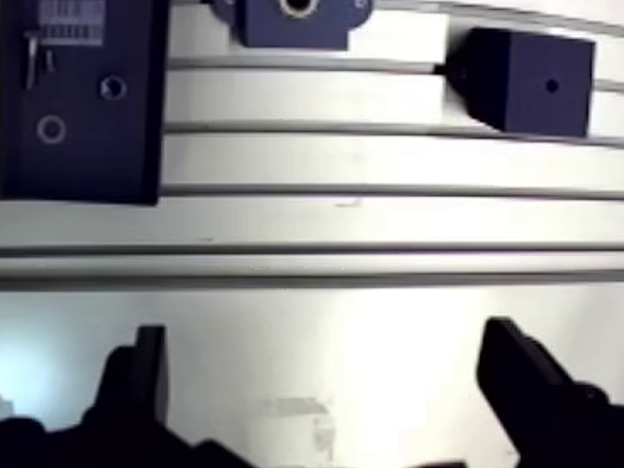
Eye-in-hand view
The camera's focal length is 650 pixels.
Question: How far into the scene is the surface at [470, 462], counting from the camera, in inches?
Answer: ~25 inches

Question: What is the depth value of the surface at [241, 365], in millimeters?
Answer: ~551 millimeters

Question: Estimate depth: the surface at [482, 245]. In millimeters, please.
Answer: ~562 millimeters

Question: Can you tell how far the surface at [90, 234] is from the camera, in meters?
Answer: ~0.50 meters

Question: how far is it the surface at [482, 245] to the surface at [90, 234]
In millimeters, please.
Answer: ~334 millimeters

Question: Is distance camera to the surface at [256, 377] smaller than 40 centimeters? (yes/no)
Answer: no

